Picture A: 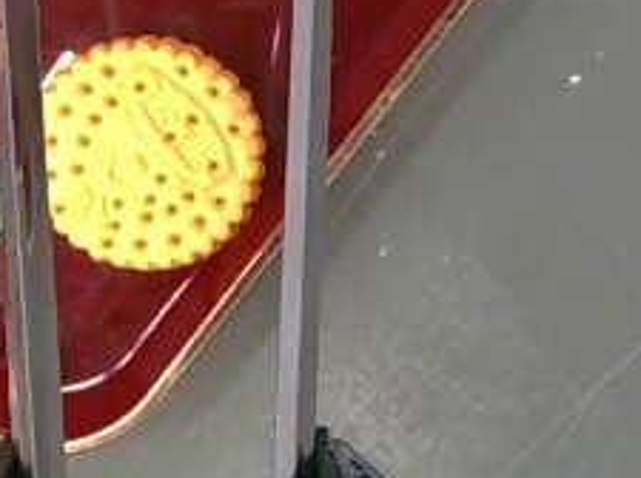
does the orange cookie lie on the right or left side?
left

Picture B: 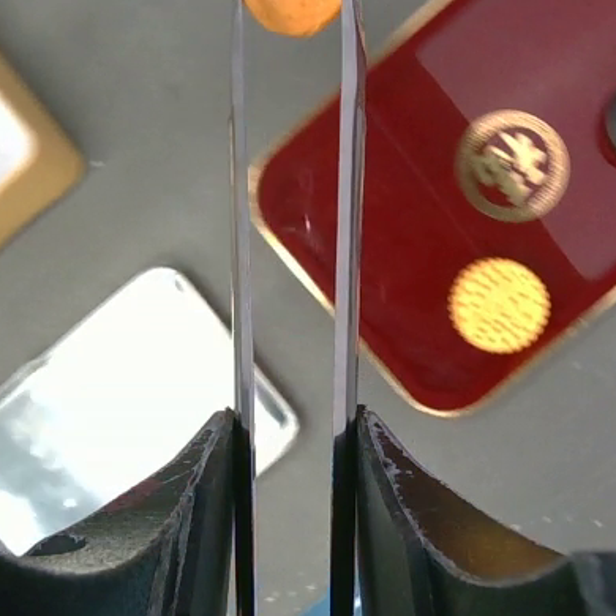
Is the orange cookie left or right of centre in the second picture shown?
right

